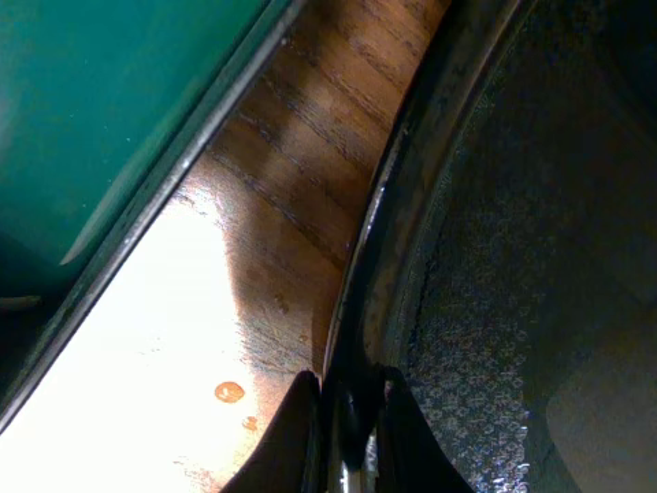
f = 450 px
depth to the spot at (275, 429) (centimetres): 6.9
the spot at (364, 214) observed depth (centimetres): 8.8
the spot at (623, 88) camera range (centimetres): 8.3
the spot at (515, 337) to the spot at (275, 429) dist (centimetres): 5.9
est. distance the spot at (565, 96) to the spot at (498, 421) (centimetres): 7.5
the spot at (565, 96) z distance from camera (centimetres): 8.3
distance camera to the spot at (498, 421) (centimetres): 10.7
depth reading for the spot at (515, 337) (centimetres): 9.9
